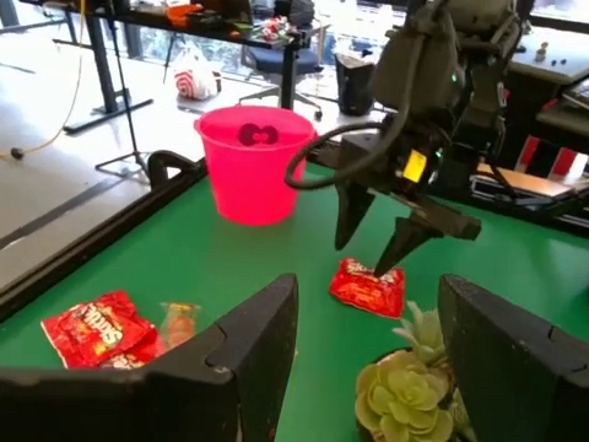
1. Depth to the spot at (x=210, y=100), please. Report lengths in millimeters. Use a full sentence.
Seen from the camera, the spot at (x=210, y=100) lies at a depth of 3273 mm.
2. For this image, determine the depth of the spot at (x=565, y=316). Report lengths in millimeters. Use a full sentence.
The spot at (x=565, y=316) appears at a camera distance of 422 mm.
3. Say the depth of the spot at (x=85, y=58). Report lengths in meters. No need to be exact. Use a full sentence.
The spot at (x=85, y=58) sits 3.76 m from the camera.
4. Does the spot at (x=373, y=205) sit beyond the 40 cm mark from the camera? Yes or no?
yes
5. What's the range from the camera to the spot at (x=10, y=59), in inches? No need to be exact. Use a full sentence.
From where the picture was taken, the spot at (x=10, y=59) is about 144 in away.
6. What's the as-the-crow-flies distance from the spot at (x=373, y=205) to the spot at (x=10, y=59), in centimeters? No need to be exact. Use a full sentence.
Measured point to point, the spot at (x=373, y=205) and the spot at (x=10, y=59) are 427 cm apart.
